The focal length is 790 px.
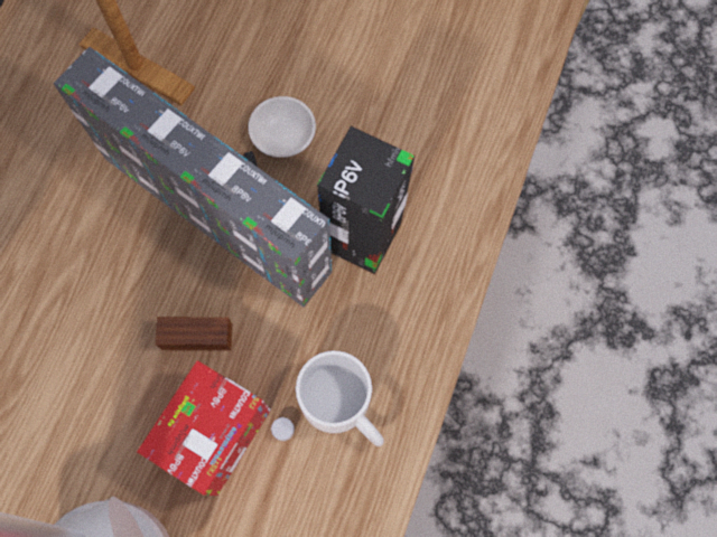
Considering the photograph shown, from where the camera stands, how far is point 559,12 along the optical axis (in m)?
1.06

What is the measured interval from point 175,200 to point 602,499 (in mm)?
1104

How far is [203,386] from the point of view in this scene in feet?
2.67

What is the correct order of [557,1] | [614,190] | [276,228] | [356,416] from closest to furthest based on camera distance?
[276,228] → [356,416] → [557,1] → [614,190]

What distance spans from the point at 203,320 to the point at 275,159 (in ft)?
0.75

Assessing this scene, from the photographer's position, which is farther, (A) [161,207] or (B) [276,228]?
(A) [161,207]

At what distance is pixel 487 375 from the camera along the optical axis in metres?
1.64

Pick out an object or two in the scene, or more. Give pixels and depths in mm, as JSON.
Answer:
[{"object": "box", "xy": [199, 177], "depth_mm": 777}, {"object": "bowl", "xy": [281, 126], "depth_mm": 997}]

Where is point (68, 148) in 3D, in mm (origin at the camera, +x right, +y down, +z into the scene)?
(-362, -151, 988)

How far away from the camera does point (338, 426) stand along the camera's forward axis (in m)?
0.83

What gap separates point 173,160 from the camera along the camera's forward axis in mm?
782

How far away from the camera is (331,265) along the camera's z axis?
91.6 cm

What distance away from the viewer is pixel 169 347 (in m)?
0.90

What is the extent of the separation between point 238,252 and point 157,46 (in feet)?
1.05

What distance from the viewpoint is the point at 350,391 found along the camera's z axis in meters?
0.90

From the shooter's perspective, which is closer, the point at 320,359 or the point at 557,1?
the point at 320,359

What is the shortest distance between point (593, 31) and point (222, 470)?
4.899 ft

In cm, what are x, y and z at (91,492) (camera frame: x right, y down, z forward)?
(-29.4, 24.8, 87.0)
